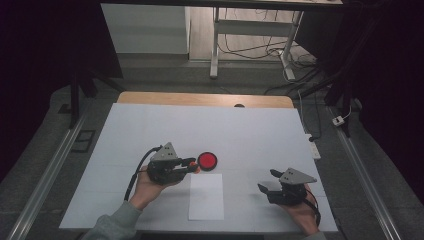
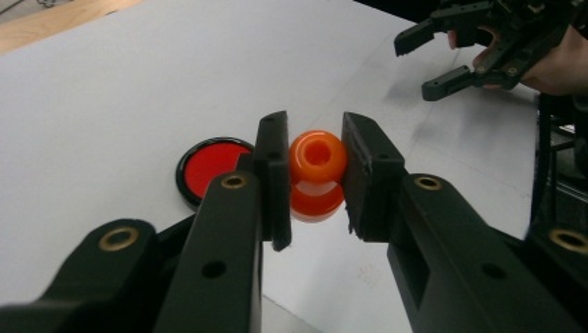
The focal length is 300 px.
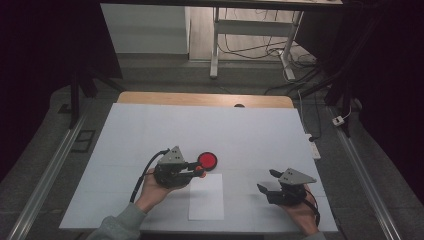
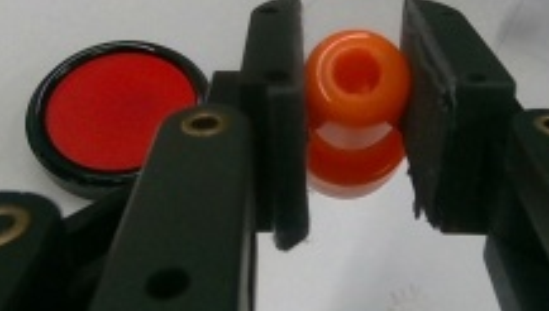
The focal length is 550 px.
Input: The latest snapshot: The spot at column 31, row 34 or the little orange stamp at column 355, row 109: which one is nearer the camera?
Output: The little orange stamp at column 355, row 109
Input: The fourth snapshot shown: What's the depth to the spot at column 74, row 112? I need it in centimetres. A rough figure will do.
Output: Approximately 21 centimeters
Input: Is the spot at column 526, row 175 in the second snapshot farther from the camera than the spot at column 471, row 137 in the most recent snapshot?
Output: Yes
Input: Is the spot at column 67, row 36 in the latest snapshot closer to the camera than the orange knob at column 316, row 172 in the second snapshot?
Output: No
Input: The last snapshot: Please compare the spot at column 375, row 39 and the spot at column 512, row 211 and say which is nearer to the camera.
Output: The spot at column 512, row 211
